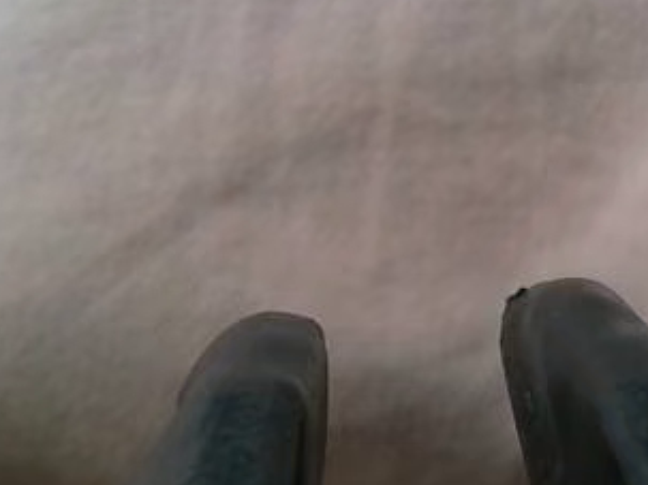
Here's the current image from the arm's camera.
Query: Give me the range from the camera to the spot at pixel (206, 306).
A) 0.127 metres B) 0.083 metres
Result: A) 0.127 metres
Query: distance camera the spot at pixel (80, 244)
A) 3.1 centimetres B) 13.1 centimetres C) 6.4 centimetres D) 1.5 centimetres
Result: B) 13.1 centimetres
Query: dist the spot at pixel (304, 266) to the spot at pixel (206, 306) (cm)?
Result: 1.6 centimetres
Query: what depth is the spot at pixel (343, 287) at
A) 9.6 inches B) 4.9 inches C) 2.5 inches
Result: B) 4.9 inches
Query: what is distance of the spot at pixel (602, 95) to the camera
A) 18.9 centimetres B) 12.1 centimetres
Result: B) 12.1 centimetres
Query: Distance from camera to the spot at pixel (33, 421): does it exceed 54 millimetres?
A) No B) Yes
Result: B) Yes
